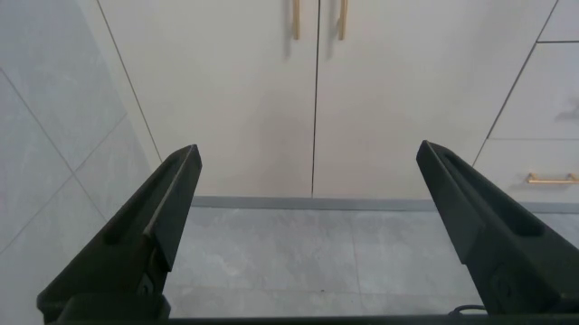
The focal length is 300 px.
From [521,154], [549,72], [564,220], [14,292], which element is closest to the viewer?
[14,292]

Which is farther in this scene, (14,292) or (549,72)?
(549,72)

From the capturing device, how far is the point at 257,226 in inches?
37.80

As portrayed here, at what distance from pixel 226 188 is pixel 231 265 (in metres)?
0.230

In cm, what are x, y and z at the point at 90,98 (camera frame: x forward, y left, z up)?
(57.1, 38.8, 12.9)

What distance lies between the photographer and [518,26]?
1.823 feet

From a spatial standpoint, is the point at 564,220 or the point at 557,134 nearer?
the point at 557,134

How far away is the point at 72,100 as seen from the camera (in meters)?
0.523

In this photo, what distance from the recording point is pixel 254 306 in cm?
78.0

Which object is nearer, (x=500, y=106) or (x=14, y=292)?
(x=14, y=292)

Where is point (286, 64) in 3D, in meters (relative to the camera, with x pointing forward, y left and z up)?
(0.617, 0.006, 0.210)

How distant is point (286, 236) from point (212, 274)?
249 mm

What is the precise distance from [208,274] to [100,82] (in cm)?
56.7

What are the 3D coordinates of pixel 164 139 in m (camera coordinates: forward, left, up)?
(0.755, 0.322, 0.065)

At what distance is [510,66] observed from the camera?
1.990 feet

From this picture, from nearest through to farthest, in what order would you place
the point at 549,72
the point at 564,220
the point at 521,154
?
the point at 549,72
the point at 521,154
the point at 564,220

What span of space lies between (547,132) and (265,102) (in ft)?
2.276

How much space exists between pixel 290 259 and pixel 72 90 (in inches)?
26.57

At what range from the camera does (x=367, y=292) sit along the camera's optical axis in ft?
2.649

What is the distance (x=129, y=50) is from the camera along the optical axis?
0.601m

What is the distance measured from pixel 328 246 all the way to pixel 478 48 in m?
0.637

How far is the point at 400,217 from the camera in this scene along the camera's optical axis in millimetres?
977

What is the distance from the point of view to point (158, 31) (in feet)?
1.883
